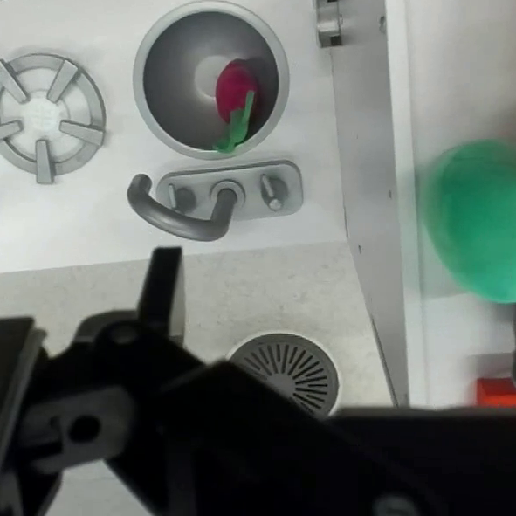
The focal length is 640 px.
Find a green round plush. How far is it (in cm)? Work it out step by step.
Pixel: (492, 191)
Endpoints: (484, 141), (510, 302)
Span in the image = sqrt((510 - 484)^2 + (302 - 141)^2) = 163 px
Real span: about 6.6 cm
Depth = focal length * real span / span in the image = 640 * 6.6 / 163 = 25.9 cm
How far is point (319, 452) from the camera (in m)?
0.078
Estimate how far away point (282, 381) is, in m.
1.271
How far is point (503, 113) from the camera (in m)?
0.286
